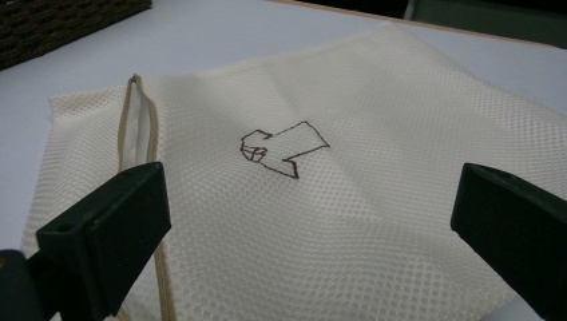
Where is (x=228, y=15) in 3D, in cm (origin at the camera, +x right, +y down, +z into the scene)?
(-7.9, -20.9, 41.8)

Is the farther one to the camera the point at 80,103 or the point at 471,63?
the point at 471,63

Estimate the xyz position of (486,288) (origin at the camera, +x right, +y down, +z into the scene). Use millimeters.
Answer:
(97, 61, 138)

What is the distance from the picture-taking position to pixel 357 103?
0.829 ft

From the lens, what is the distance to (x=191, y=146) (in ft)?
0.582

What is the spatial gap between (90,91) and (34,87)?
0.084 m

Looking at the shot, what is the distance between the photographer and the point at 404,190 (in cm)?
18.7

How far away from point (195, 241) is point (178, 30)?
0.340m

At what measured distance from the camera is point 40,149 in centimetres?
22.5

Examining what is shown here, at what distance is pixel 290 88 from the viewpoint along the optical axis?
0.884 ft

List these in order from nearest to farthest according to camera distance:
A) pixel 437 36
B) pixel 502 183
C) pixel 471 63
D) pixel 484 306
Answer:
pixel 502 183 < pixel 484 306 < pixel 471 63 < pixel 437 36

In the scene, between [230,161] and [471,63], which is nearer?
[230,161]

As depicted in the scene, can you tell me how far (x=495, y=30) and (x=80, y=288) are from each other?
1704 mm

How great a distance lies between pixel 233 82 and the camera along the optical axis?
28.1cm

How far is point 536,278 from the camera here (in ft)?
0.220

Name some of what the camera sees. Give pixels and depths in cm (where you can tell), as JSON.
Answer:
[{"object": "basket", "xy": [59, 22], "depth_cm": 33.8}, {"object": "mesh bag", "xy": [375, 256]}]

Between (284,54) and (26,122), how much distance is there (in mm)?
246

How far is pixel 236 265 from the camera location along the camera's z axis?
13.4 centimetres
